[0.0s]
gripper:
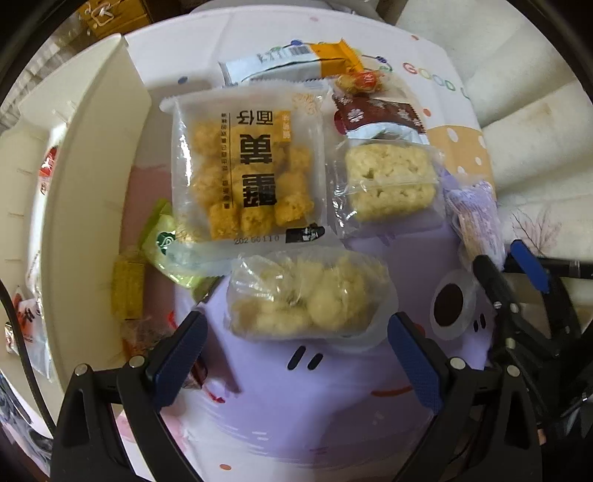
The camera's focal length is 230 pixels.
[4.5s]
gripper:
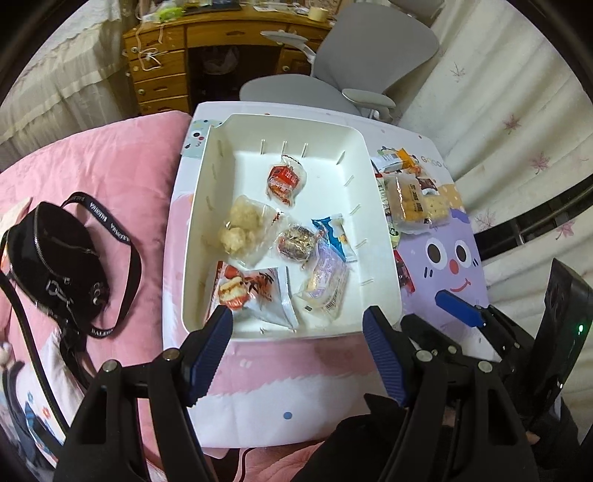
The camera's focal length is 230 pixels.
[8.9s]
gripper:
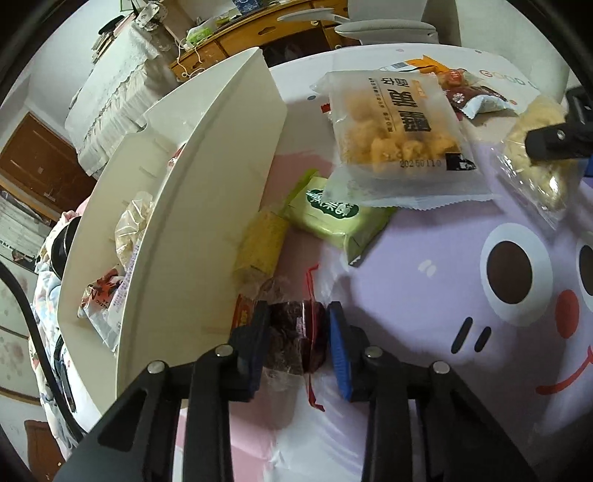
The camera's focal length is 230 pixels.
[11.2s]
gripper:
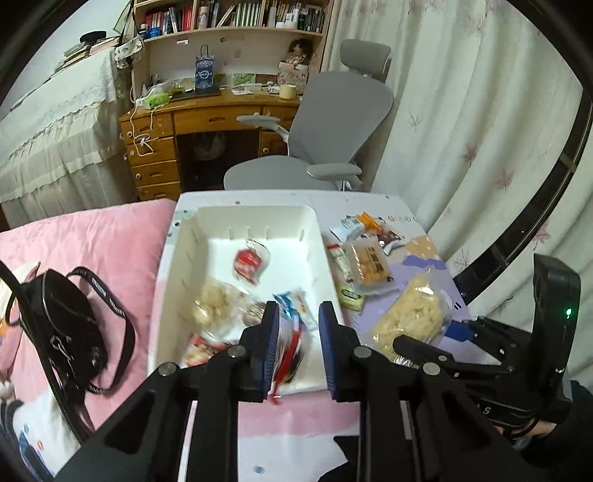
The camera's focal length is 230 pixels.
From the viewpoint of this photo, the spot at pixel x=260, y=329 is 0.096 meters away.
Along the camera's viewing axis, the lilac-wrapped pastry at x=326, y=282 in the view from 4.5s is 0.268 meters out.
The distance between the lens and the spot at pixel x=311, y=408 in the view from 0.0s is 0.158 meters.
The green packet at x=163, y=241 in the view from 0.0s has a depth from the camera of 0.137 meters.
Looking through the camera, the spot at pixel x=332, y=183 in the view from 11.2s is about 1.002 meters away.
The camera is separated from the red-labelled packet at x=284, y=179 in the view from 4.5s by 0.343 meters.
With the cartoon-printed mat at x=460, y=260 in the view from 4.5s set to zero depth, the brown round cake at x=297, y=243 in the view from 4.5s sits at -0.104 meters.
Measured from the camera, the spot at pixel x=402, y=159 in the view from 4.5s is 0.445 meters away.
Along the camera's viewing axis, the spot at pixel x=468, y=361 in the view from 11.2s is 0.342 meters out.
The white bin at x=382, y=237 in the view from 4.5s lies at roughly 0.290 meters from the camera.
